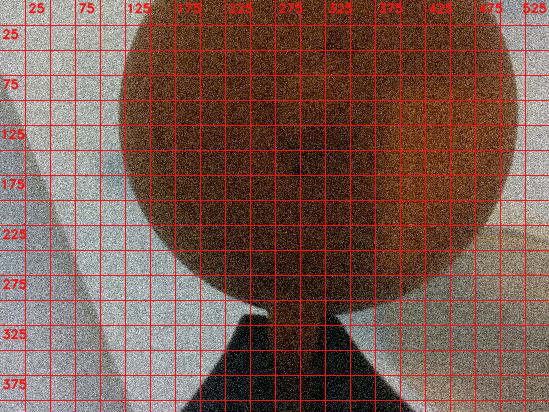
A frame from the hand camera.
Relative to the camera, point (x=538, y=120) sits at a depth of 21.7 cm.
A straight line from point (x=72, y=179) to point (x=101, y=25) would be 10.8 cm long.
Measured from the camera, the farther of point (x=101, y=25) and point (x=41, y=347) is point (x=41, y=347).
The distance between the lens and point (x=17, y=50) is 32.6 cm.
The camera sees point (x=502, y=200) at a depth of 23.7 cm.
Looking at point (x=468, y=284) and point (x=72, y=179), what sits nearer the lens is point (x=468, y=284).
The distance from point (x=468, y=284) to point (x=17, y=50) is 29.6 cm.
